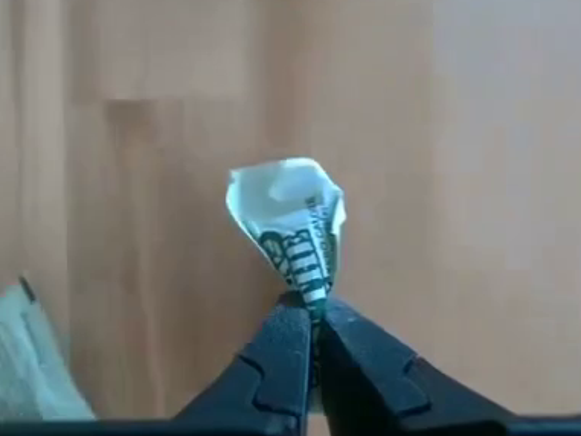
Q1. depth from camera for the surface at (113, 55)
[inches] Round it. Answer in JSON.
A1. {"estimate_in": 5}

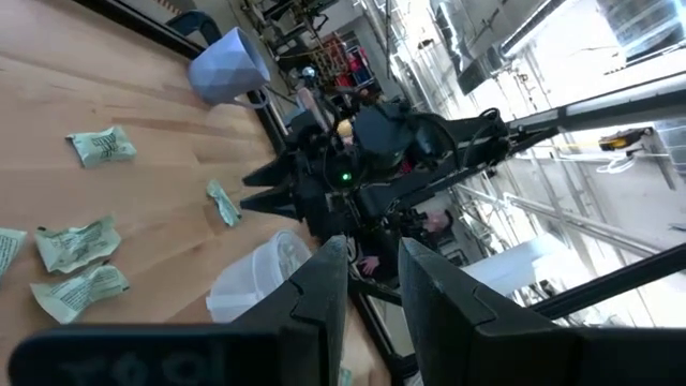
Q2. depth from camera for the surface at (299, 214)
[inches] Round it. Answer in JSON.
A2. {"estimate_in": 17}

